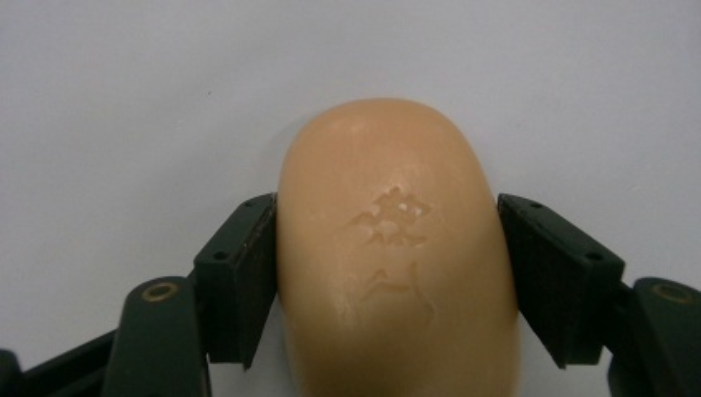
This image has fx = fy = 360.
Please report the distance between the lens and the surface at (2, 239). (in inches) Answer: 4.2 inches
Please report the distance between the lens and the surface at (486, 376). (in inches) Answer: 2.9 inches
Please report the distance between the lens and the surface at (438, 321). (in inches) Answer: 2.8 inches
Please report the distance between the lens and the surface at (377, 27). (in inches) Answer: 5.1 inches
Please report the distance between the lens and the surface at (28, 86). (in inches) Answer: 4.8 inches
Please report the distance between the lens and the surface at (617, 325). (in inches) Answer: 2.5 inches
